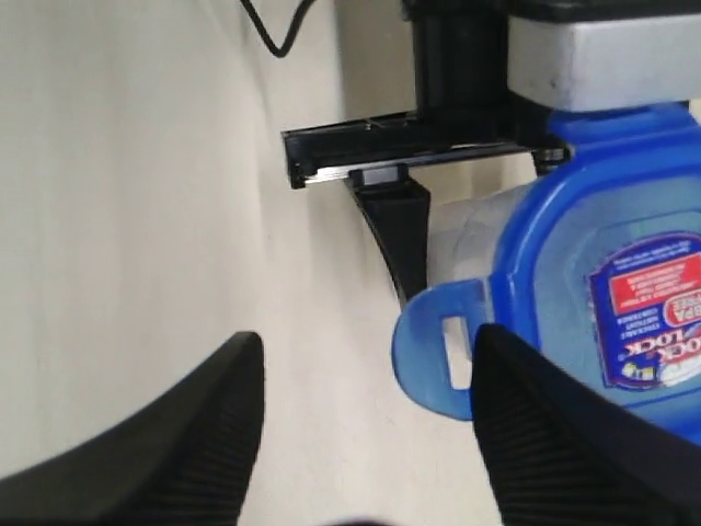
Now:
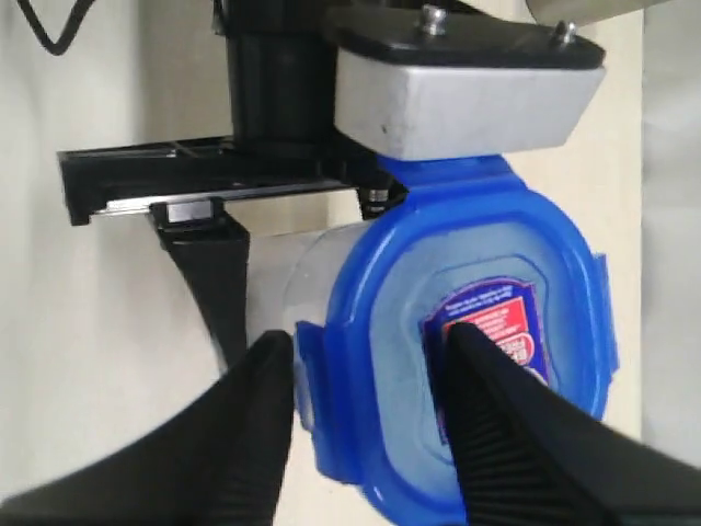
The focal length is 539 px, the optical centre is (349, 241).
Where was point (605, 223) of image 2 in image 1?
out of view
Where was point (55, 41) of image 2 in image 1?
[279, 47]
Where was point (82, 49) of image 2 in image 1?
[298, 49]
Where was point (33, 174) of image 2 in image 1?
[265, 154]
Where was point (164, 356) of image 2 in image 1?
[364, 304]
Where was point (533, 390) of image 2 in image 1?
on the gripper
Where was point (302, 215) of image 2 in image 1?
[482, 180]
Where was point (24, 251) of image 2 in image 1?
[260, 215]
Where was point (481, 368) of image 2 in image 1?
on the gripper
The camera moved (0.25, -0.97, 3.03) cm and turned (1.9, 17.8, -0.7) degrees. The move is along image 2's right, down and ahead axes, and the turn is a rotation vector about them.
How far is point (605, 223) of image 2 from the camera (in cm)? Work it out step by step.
In image 1: out of view, so can't triangulate
Estimated depth ~ 38.6 cm
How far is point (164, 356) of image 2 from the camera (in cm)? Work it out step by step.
In image 1: (364, 304)
Lens distortion: small
With the camera's turn undone = (364, 304) rotated by (-1.9, -17.8, 0.7) degrees = (191, 324)
Parallax in y = 324 - 356 = -32 px
Pixels from centre = 324 - 241 = 83 px
Depth = (focal length * move down - pixels from centre * move ahead) / parallax = (539 * (-0.97) - 83 * 3.03) / (-32) = (-522.83 - 251.49) / (-32) = -774.32 / (-32) = 24.2 cm
